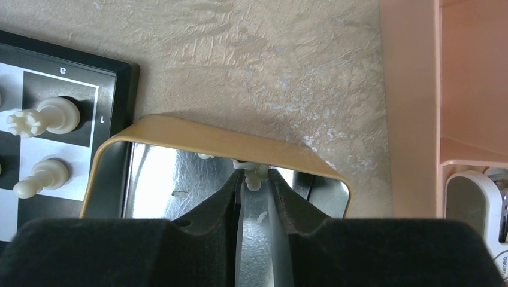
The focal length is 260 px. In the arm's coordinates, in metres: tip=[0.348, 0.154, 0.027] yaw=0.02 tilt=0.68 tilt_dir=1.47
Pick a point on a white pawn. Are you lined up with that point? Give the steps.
White pawn: at (50, 171)
Going straight down, the gripper lands at: (256, 174)
Offset right in the picture ≈ -0.105 m
Offset up in the picture ≈ 0.008 m
Picture right, in the arm's axes = (cos(yaw), sin(yaw)) = (cos(0.02), sin(0.02)) = (1.000, 0.020)
Picture up, in the arm's axes = (-sin(yaw), cos(yaw)) = (-0.020, 1.000)
Move = offset right * picture right + offset up * picture up = -0.105 * (1.000, 0.020) + 0.008 * (-0.020, 1.000) = (-0.105, 0.006) m
New position = tip + move = (0.348, 0.154) + (-0.105, 0.006) = (0.243, 0.160) m
Length of the move = sqrt((-0.105)^2 + 0.006^2) = 0.105 m
Lined up (within 0.02 m)? 0.105 >= 0.02, so no
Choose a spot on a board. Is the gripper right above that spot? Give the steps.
Board: at (47, 70)
Going straight down, the gripper lands at: (256, 174)
Offset right in the picture ≈ -0.100 m
Offset up in the picture ≈ 0.057 m
Picture right, in the arm's axes = (cos(yaw), sin(yaw)) = (cos(0.02), sin(0.02)) = (1.000, 0.020)
Picture up, in the arm's axes = (-sin(yaw), cos(yaw)) = (-0.020, 1.000)
Move = offset right * picture right + offset up * picture up = -0.100 * (1.000, 0.020) + 0.057 * (-0.020, 1.000) = (-0.101, 0.055) m
New position = tip + move = (0.348, 0.154) + (-0.101, 0.055) = (0.247, 0.209) m
Length of the move = sqrt((-0.101)^2 + 0.055^2) = 0.115 m
Lined up (within 0.02 m)? 0.115 >= 0.02, so no
